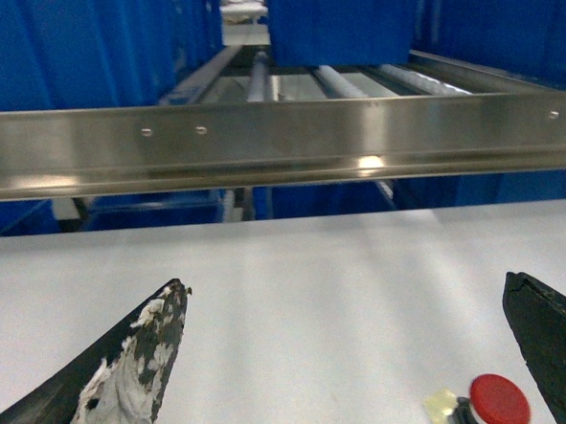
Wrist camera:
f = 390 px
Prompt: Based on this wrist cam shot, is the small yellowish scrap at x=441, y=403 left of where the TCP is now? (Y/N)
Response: N

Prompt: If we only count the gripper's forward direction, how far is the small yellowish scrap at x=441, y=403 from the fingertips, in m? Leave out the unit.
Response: 0.118

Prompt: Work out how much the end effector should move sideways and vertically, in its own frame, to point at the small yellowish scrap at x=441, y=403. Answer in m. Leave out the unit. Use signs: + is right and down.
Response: [0.098, 0.238]

